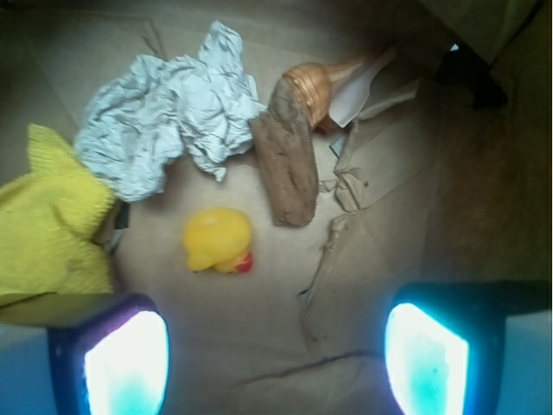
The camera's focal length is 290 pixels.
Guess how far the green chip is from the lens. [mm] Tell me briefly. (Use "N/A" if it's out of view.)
N/A

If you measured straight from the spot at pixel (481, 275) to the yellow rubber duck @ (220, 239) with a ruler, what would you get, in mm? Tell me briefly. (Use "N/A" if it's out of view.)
My estimate is 123 mm.

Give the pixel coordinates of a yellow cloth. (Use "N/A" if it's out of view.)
(47, 217)

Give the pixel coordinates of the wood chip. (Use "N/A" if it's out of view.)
(285, 164)

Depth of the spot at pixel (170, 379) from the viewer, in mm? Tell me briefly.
It's roughly 139 mm from the lens.

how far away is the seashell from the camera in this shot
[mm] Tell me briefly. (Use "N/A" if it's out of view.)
The depth is 114 mm.

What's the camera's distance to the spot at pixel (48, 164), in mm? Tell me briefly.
Around 115 mm.

